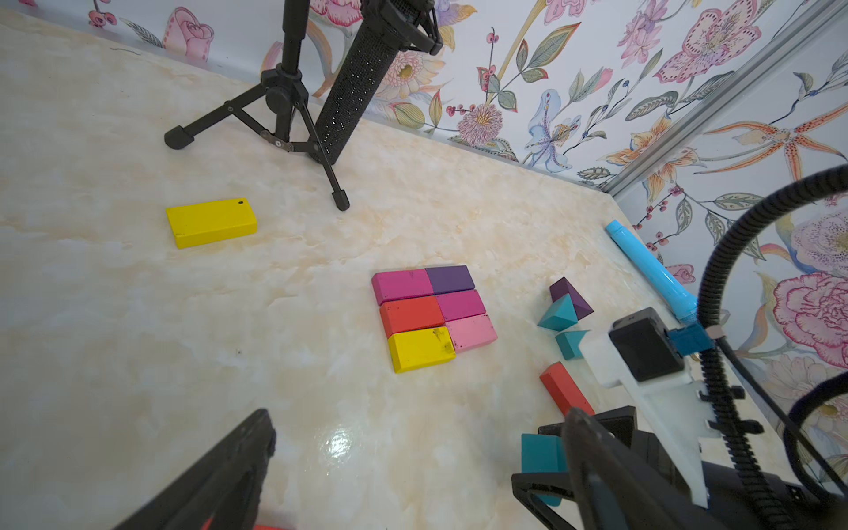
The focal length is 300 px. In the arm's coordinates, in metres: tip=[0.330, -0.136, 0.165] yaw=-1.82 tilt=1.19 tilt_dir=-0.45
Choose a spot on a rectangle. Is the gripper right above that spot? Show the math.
Rectangle: pixel (460, 304)
Spot straight below the gripper: (321, 474)
Error right in the image ≈ 0.117 m
Error up in the image ≈ 0.146 m
Image right, in the arm's axes = (cos(yaw), sin(yaw)) = (cos(-1.82), sin(-1.82)) = (-0.247, -0.969)
Image up, in the arm's axes = (-sin(yaw), cos(yaw)) = (0.969, -0.247)
Move = error right · image right + error up · image up = 0.117 · (-0.247, -0.969) + 0.146 · (0.969, -0.247) = (0.113, -0.149) m
New position = tip + move = (0.330, -0.136) + (0.113, -0.149) = (0.443, -0.285) m
Distance to move = √(0.113² + (-0.149)²) = 0.187 m
Lined up (within 0.02 m)? 0.187 ≥ 0.02, so no
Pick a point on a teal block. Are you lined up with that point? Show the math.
Teal block: pixel (561, 317)
Spot straight below the gripper: (321, 474)
Error right in the image ≈ 0.253 m
Error up in the image ≈ 0.155 m
Image right, in the arm's axes = (cos(yaw), sin(yaw)) = (cos(-1.82), sin(-1.82)) = (-0.247, -0.969)
Image up, in the arm's axes = (-sin(yaw), cos(yaw)) = (0.969, -0.247)
Move = error right · image right + error up · image up = 0.253 · (-0.247, -0.969) + 0.155 · (0.969, -0.247) = (0.088, -0.283) m
New position = tip + move = (0.330, -0.136) + (0.088, -0.283) = (0.418, -0.419) m
Distance to move = √(0.088² + (-0.283)²) = 0.296 m
Lined up (within 0.02 m)? 0.296 ≥ 0.02, so no
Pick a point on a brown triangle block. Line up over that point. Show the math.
Brown triangle block: pixel (561, 288)
Spot straight below the gripper: (321, 474)
Error right in the image ≈ 0.283 m
Error up in the image ≈ 0.209 m
Image right, in the arm's axes = (cos(yaw), sin(yaw)) = (cos(-1.82), sin(-1.82)) = (-0.247, -0.969)
Image up, in the arm's axes = (-sin(yaw), cos(yaw)) = (0.969, -0.247)
Move = error right · image right + error up · image up = 0.283 · (-0.247, -0.969) + 0.209 · (0.969, -0.247) = (0.133, -0.326) m
New position = tip + move = (0.330, -0.136) + (0.133, -0.326) = (0.463, -0.462) m
Distance to move = √(0.133² + (-0.326)²) = 0.352 m
Already lined up (within 0.02 m)? 0.352 ≥ 0.02, so no
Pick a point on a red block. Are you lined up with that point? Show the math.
Red block: pixel (413, 313)
Spot straight below the gripper: (321, 474)
Error right in the image ≈ 0.060 m
Error up in the image ≈ 0.122 m
Image right, in the arm's axes = (cos(yaw), sin(yaw)) = (cos(-1.82), sin(-1.82)) = (-0.247, -0.969)
Image up, in the arm's axes = (-sin(yaw), cos(yaw)) = (0.969, -0.247)
Move = error right · image right + error up · image up = 0.060 · (-0.247, -0.969) + 0.122 · (0.969, -0.247) = (0.103, -0.088) m
New position = tip + move = (0.330, -0.136) + (0.103, -0.088) = (0.433, -0.224) m
Distance to move = √(0.103² + (-0.088)²) = 0.135 m
Lined up (within 0.02 m)? 0.135 ≥ 0.02, so no
